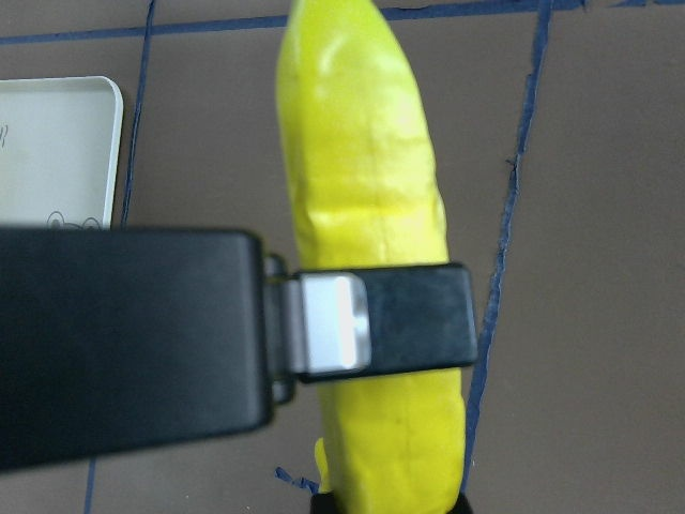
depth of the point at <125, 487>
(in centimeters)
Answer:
53.0cm
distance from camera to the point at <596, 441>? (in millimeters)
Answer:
322mm
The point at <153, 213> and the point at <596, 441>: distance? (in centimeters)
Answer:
44.5cm
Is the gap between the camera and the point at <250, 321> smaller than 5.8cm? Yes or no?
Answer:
No
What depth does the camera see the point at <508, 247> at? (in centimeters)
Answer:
34.9cm
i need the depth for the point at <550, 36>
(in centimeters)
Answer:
33.8cm
